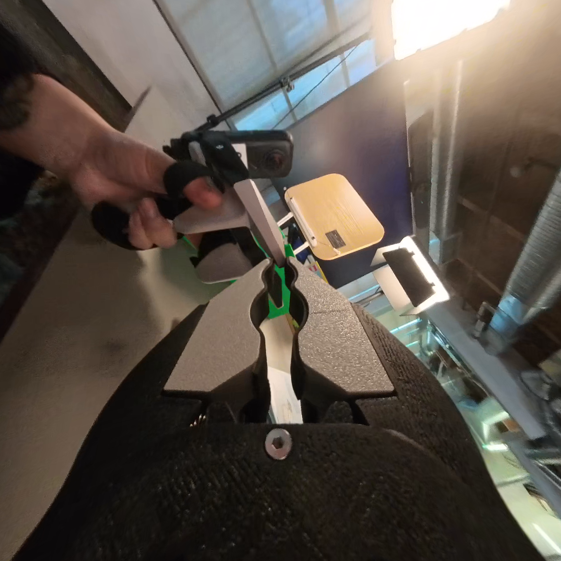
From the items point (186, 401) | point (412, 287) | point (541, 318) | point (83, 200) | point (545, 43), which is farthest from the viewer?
point (541, 318)

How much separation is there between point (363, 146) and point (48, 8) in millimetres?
2508

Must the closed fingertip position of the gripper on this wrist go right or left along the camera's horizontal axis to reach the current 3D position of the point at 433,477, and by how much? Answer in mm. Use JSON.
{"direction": "right", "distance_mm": 30}

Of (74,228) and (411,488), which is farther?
(74,228)

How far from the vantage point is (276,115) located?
2695 mm

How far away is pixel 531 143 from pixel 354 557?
3.750 meters

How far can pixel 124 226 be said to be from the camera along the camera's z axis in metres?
0.181

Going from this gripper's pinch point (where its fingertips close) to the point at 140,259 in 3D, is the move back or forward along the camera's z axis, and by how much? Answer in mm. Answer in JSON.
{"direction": "forward", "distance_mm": 74}

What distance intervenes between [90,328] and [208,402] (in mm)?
137

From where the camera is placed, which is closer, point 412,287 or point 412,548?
point 412,548

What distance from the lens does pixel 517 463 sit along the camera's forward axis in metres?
4.265

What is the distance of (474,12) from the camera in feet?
2.239

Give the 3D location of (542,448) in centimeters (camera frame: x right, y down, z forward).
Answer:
(401.1, 257.3, 360.8)

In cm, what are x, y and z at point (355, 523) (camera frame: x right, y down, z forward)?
(1.3, 4.1, 4.0)

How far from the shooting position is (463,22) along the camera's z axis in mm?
709

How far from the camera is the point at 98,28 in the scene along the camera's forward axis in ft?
6.073

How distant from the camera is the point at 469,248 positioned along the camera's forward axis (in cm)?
367.1

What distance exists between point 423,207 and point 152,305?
7.407 feet

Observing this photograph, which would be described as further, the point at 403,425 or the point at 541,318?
the point at 541,318

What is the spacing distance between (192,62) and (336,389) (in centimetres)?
303.9

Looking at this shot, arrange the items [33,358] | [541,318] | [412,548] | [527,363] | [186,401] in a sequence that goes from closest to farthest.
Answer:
[412,548]
[186,401]
[33,358]
[541,318]
[527,363]

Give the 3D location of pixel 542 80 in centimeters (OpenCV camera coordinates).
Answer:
(216.6, -164.9, 194.4)

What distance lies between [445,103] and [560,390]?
13.104 ft

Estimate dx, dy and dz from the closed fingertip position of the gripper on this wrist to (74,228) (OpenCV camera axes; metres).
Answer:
(-0.156, -0.026, 0.025)

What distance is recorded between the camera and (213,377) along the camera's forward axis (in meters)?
0.068

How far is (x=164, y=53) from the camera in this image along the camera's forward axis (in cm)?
204.6

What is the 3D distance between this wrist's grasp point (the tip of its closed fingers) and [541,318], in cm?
460.8
